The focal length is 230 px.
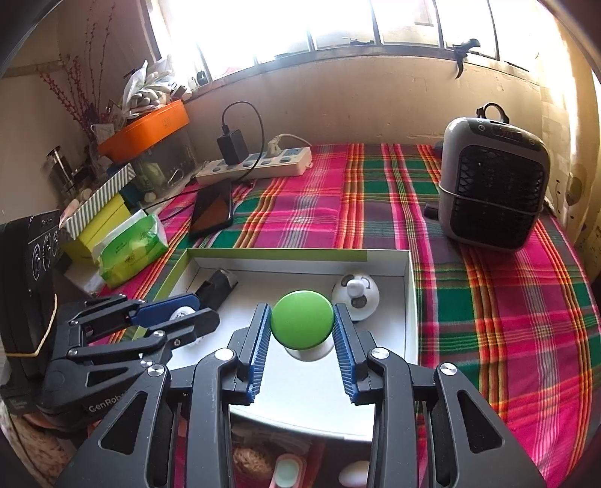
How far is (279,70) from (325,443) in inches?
23.95

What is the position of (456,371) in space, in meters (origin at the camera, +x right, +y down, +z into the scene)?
(0.058, 0.044, 0.062)

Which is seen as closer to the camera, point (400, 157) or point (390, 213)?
point (390, 213)

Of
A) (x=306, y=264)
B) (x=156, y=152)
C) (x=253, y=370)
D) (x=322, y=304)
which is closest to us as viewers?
(x=253, y=370)

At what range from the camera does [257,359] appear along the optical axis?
80 millimetres

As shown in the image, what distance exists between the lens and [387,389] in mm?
60

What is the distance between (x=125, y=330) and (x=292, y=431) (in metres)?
0.247

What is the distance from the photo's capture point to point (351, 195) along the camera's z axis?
1.024 ft

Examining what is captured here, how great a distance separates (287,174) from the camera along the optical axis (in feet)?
1.287

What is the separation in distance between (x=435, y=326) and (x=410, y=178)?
9.65 inches

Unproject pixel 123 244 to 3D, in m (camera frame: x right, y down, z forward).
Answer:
(-0.286, -0.012, 0.296)

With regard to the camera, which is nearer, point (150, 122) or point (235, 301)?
point (235, 301)

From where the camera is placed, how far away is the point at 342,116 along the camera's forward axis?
1.446 feet

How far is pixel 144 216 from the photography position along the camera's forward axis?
31.0 centimetres

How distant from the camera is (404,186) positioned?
30.4 cm

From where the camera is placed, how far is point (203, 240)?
31.8cm

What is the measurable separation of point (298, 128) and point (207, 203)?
284 mm

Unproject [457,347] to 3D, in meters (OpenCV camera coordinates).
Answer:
(0.127, 0.076, 0.141)

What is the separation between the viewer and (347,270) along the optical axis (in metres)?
0.209

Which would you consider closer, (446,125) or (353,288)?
(353,288)

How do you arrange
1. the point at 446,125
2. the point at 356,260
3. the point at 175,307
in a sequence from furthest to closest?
the point at 446,125
the point at 356,260
the point at 175,307

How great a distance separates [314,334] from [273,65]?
541 mm
